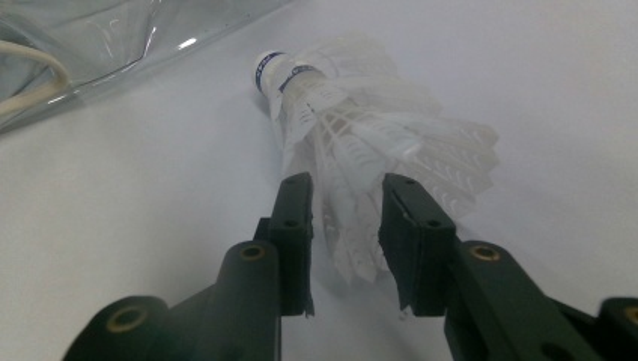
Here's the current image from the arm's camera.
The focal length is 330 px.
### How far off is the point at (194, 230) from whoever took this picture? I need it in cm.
14.5 cm

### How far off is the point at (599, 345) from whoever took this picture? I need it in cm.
5.8 cm

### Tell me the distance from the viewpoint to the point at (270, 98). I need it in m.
0.162 m

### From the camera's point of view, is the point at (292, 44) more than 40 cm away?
no

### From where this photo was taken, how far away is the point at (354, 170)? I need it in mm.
99 mm

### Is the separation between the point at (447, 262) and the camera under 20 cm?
yes

